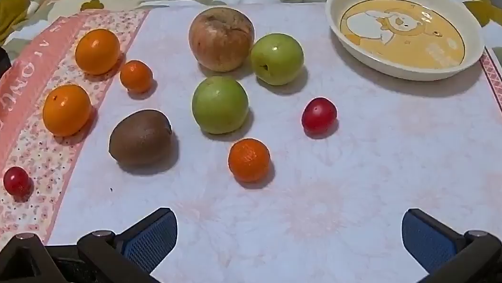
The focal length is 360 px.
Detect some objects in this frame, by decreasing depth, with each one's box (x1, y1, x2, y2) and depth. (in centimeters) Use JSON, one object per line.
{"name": "orange fruit", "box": [74, 29, 121, 76], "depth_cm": 37.0}
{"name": "orange fruit", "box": [120, 60, 153, 94], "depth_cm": 35.2}
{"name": "green apple", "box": [250, 33, 304, 86], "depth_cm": 34.3}
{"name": "red cherry tomato", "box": [301, 98, 337, 135], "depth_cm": 32.1}
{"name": "orange fruit", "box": [43, 84, 92, 137], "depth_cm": 31.3}
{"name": "green apple", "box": [192, 76, 249, 134], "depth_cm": 30.7}
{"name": "brown kiwi", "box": [109, 109, 172, 166], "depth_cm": 29.1}
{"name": "orange fruit", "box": [228, 138, 270, 183], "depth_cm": 28.7}
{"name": "red cherry tomato", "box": [3, 166, 32, 198], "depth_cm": 27.7}

